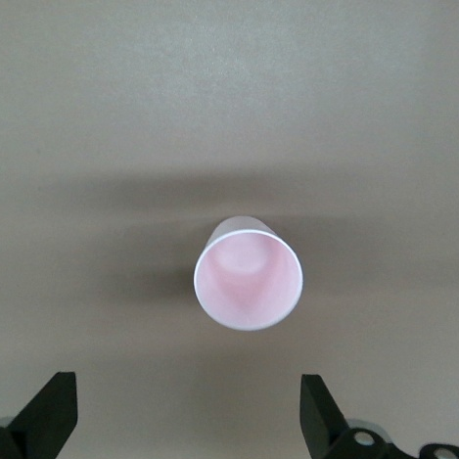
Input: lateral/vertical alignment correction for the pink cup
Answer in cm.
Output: 4.0 right, 1.5 up
